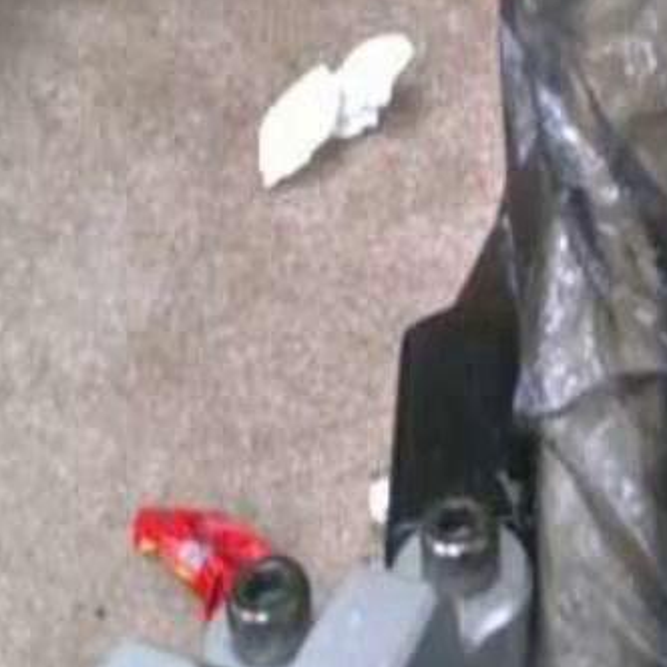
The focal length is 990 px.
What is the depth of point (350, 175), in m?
0.649
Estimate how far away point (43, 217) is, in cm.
64.5
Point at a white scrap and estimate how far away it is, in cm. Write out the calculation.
Location: (340, 103)
Edge pixels: (260, 145), (412, 58)
Size in pixels = √((412 − 260)² + (145 − 58)²) = 175 px
Actual size ≈ 10.9 cm
Distance = focal length × actual size ÷ size in pixels = 990 × 10.9 ÷ 175 = 61.7 cm
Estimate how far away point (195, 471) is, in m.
0.552
